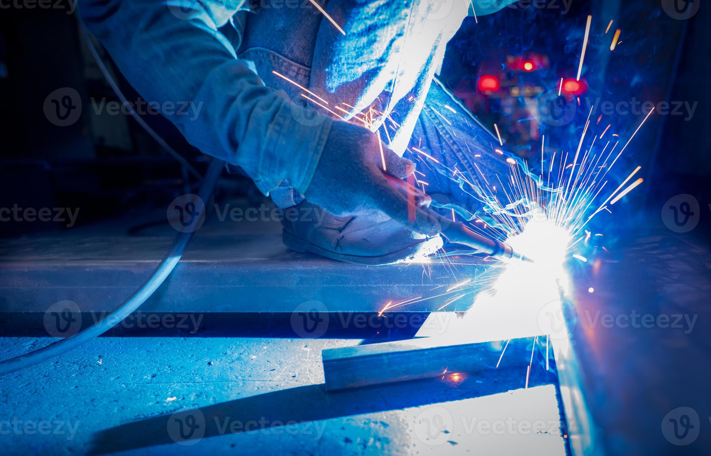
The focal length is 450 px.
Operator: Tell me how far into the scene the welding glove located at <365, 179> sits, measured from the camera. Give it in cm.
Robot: About 57.8 centimeters.
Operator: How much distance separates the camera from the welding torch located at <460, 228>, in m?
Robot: About 0.658 meters.
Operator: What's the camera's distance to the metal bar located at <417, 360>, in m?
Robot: About 0.713 meters.
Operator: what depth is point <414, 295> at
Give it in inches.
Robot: About 34.0 inches.
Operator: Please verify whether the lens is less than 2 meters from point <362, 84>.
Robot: Yes.
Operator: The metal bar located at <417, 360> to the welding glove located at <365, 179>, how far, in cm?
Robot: About 31.9 centimeters.
